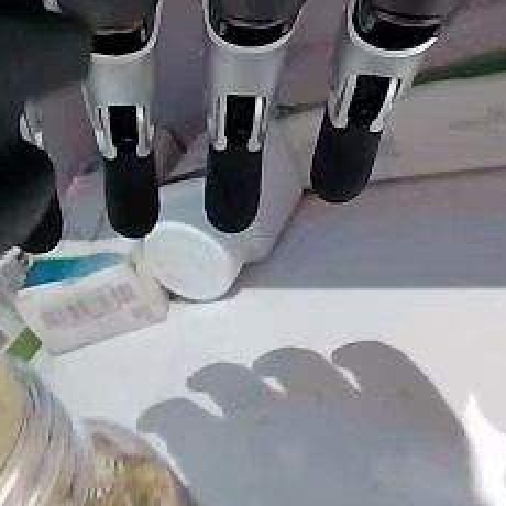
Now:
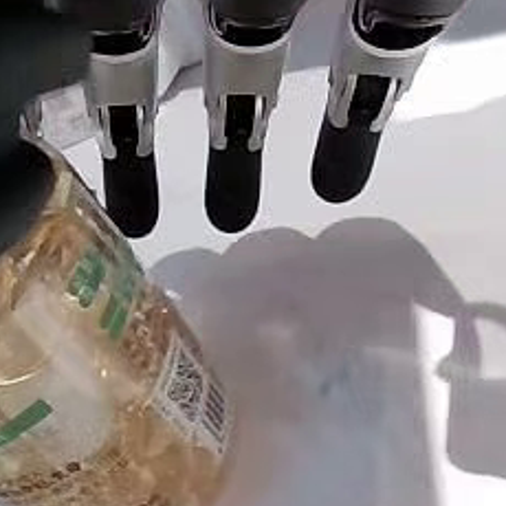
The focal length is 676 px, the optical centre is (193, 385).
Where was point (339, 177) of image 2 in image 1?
on the gripper
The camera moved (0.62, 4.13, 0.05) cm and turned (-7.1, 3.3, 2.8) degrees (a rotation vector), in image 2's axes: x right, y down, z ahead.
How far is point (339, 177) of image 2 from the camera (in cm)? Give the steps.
Match in image 1: it moves with the camera, so can't triangulate
Depth ≈ 13.9 cm
